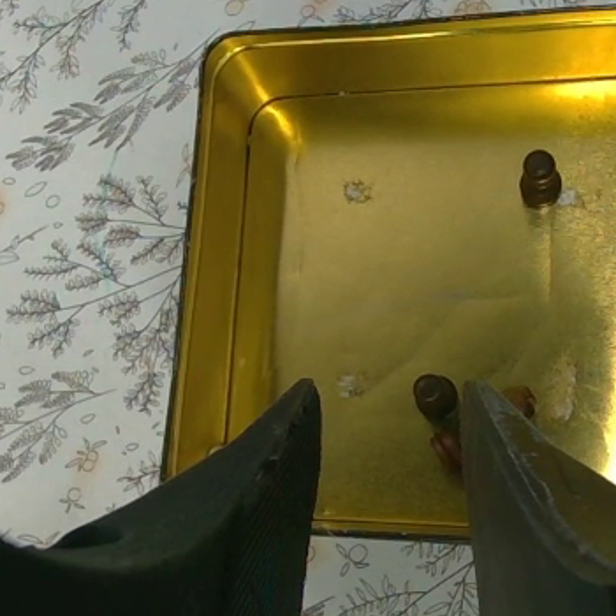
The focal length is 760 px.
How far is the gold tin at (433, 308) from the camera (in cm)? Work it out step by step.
Real span ≈ 18.0 cm
Edges: (419, 21), (445, 540)
Span in the image = √((445 − 419)² + (540 − 21)²) = 520 px
Distance = focal length × real span ÷ span in the image = 760 × 18.0 ÷ 520 = 26.3 cm
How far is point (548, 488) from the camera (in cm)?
9.1
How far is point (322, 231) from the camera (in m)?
0.303
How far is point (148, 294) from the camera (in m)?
0.315
